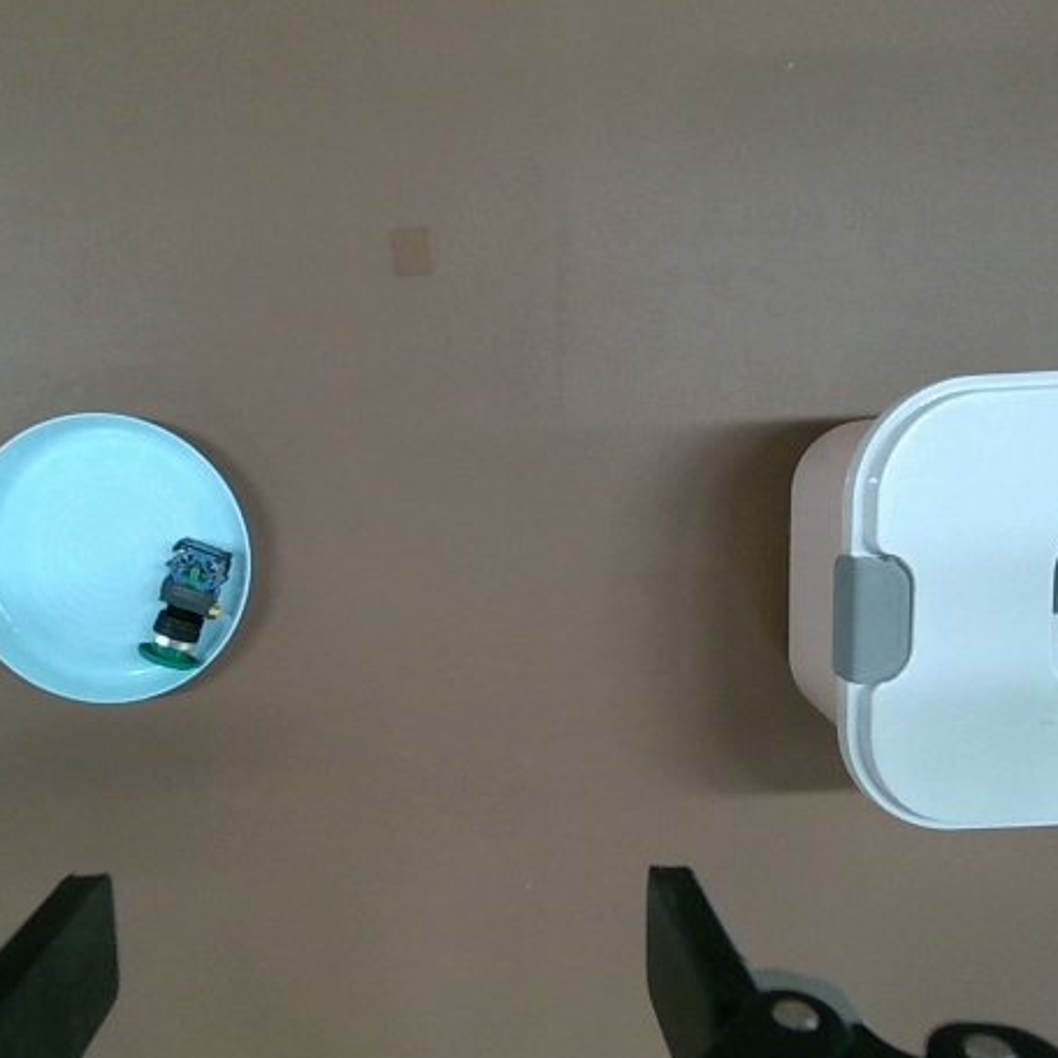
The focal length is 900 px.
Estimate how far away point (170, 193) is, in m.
0.55
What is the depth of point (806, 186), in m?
0.56
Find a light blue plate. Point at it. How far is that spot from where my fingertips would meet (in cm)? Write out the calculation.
Where the fingertips would meet: at (387, 885), depth ≈ 16.4 cm
Light blue plate: at (73, 518), depth ≈ 57.4 cm
Ahead = object depth − fingertip depth = 57.4 − 16.4 = 41.0 cm
Right of the fingertips ≈ -22.7 cm
Down from the fingertips ≈ -8.0 cm
Straight-line distance = √(ahead² + right² + down²) = √(41.0² + (-22.7)² + (-8.0)²) = 47.5 cm
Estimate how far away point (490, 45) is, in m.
0.55
